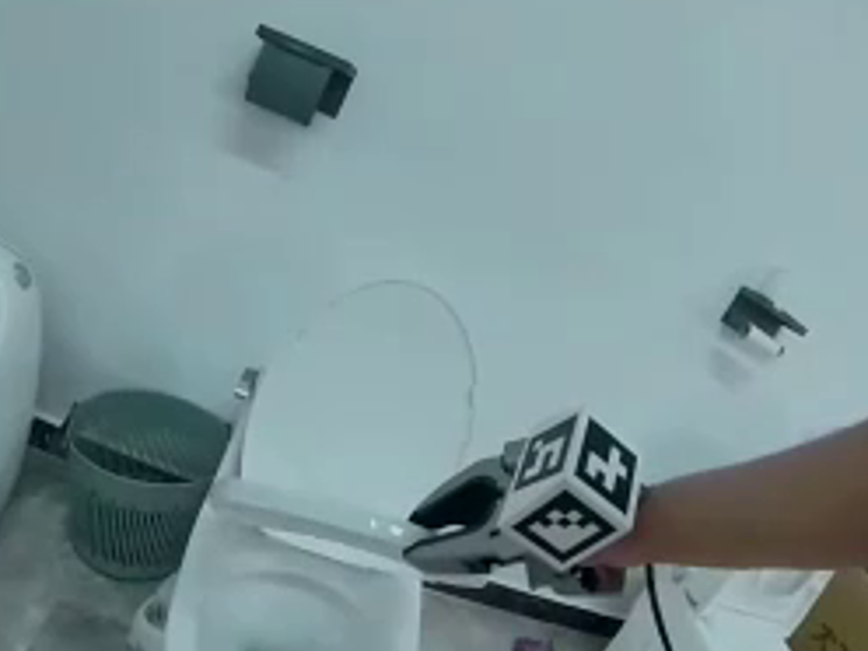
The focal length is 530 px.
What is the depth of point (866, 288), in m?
1.220
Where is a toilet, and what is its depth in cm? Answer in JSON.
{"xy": [295, 589], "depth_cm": 84.7}
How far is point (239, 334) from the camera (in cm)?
113.7
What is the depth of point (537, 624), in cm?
157.5
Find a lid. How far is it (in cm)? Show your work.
Pixel: (358, 414)
Edge pixels: (268, 366), (471, 418)
Apparent span = √((471 - 268)² + (418 - 366)²) = 210 px
Physical span ≈ 34.5 cm
Distance from the camera = focal length × physical span / apparent span = 530 × 34.5 / 210 = 87.1 cm
